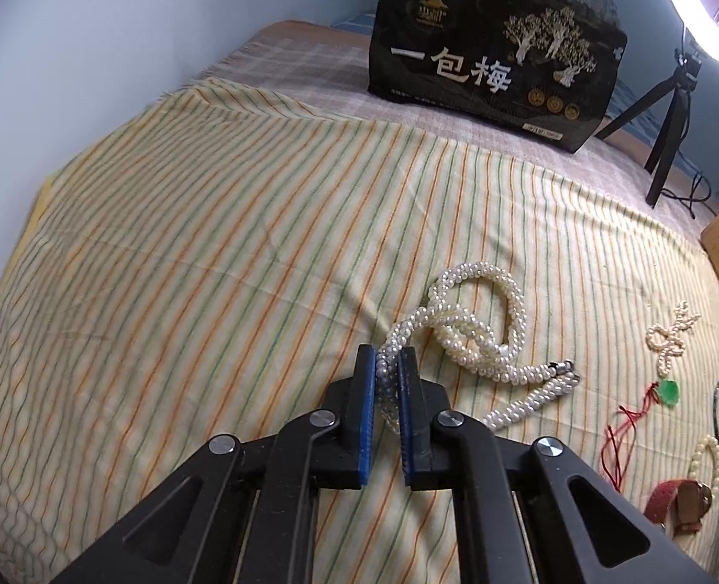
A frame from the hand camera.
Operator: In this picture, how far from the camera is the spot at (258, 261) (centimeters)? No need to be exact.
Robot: 15 centimeters
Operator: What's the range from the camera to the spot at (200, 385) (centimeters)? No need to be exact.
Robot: 12 centimeters
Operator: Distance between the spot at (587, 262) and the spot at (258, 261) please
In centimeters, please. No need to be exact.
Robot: 20 centimeters
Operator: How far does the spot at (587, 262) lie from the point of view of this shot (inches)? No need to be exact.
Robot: 7 inches
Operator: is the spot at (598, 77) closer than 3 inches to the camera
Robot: no
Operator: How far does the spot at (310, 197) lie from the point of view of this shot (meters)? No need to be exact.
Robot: 0.18 meters
